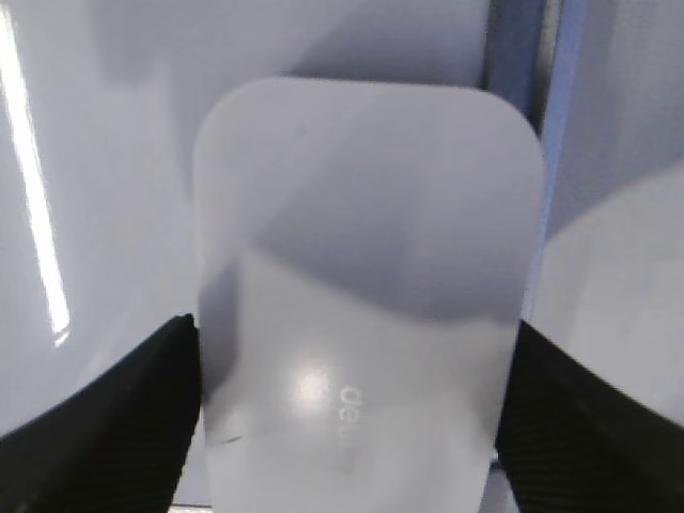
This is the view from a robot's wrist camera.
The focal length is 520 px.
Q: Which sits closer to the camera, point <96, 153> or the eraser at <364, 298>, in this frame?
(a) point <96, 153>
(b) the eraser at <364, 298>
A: (b) the eraser at <364, 298>
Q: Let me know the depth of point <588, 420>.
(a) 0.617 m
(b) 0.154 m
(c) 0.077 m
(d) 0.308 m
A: (c) 0.077 m
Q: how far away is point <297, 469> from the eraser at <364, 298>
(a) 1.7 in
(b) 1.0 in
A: (a) 1.7 in
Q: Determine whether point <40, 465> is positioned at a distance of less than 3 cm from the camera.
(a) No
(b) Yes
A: (a) No
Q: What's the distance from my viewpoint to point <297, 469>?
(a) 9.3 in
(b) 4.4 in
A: (b) 4.4 in
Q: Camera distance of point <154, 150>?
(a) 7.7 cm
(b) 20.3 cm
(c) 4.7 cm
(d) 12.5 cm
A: (d) 12.5 cm
